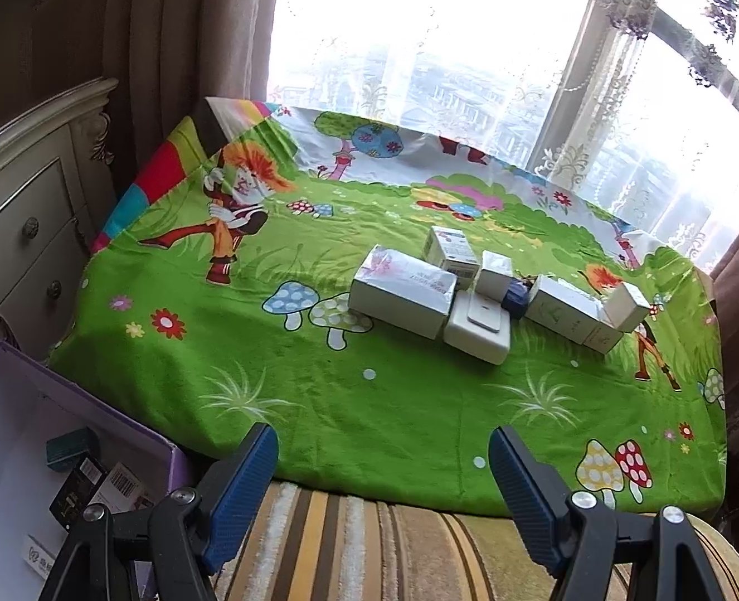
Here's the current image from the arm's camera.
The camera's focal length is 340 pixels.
Depth of point (182, 98) from the viewer? I need it in millimeters. Number only.
=> 406
What is the direct line distance between point (295, 279) and point (411, 363)? I need it in millimeters. Number only.
=> 143
what depth is point (411, 363) at
I need it in millimeters. Number only.
=> 288
Give the depth of point (295, 279) relative to the camera. I need it in millimeters. Number only.
=> 339
What is the distance between the camera and point (611, 362)? I need it in millimeters. Number only.
=> 339
